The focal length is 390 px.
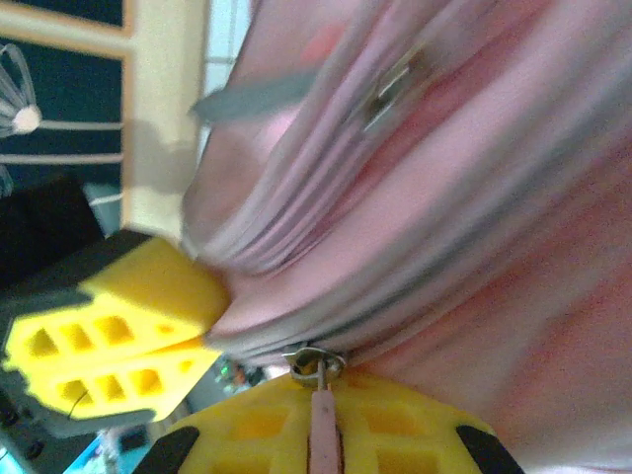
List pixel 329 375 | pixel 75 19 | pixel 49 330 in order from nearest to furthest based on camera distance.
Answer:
1. pixel 329 375
2. pixel 49 330
3. pixel 75 19

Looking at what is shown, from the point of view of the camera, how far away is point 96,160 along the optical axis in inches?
26.21

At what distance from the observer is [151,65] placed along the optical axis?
2.135ft

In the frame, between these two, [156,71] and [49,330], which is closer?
[49,330]

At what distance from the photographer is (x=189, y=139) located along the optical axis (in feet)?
2.386

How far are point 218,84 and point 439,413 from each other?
588mm

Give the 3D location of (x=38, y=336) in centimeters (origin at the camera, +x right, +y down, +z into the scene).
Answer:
(-8.5, 2.9, 11.8)

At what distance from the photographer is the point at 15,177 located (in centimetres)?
61.6

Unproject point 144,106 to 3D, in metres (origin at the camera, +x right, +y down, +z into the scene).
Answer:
(-0.296, -0.233, 0.670)

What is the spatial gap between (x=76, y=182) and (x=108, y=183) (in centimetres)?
59.7

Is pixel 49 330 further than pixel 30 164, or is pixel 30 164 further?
pixel 30 164

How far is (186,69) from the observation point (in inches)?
26.67

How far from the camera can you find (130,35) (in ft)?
2.038

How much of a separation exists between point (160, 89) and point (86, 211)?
0.591 meters

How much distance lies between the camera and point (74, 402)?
12.8 cm

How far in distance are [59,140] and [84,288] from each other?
0.653m

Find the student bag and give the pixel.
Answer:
[444, 197]

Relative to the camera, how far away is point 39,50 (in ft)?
1.883
